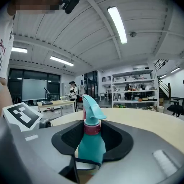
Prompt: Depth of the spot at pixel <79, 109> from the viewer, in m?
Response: 3.521 m

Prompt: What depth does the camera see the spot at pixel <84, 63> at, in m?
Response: 2.990 m

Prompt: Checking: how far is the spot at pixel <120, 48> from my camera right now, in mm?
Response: 1892 mm

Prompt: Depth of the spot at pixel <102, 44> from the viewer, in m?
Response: 1.730 m

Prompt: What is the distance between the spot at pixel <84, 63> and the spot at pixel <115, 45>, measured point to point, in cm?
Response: 193.6 cm

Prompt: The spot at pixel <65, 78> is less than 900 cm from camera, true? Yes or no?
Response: yes

